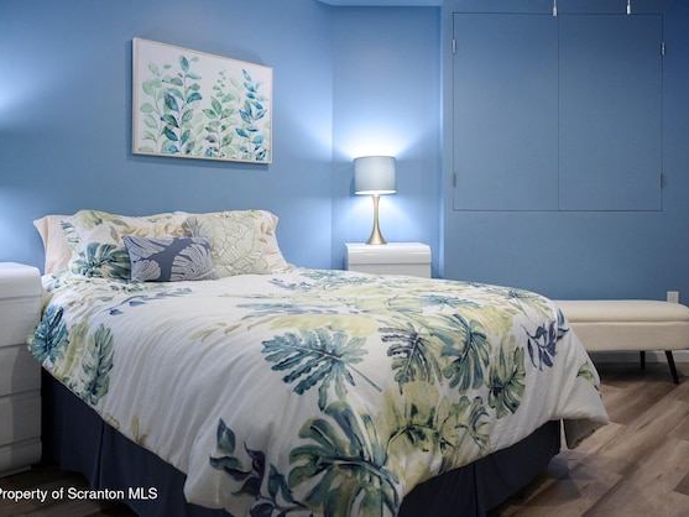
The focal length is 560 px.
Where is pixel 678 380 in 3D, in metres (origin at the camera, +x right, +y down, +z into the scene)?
(2.06, 0.75, 3.49)

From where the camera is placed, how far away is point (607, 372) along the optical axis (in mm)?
3734

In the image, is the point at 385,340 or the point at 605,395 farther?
the point at 605,395

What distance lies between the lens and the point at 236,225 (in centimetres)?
293

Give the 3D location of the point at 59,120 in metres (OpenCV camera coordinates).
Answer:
(-1.43, -0.69, 2.83)

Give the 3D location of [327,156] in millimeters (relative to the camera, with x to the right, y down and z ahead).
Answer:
(-126, -741, 4101)

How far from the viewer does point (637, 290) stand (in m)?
3.98

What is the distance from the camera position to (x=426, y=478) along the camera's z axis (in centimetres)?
138

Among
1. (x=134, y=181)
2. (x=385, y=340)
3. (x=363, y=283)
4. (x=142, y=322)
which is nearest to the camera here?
(x=385, y=340)

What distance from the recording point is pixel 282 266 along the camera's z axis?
311 centimetres

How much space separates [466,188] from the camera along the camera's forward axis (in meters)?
3.96

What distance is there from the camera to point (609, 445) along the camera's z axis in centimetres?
248

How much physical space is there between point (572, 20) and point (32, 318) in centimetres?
377

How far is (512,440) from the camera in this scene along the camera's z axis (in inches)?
68.5

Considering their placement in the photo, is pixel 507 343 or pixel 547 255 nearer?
pixel 507 343

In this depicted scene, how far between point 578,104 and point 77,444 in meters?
3.64

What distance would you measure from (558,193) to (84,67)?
3.06 m

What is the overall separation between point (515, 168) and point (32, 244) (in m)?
3.01

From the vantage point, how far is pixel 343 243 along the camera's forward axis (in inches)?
164

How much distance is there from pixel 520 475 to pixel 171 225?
197 cm

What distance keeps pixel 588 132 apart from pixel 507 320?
2.62m

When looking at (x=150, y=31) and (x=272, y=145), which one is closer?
(x=150, y=31)

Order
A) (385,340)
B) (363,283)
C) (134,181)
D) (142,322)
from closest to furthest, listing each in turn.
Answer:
(385,340) < (142,322) < (363,283) < (134,181)
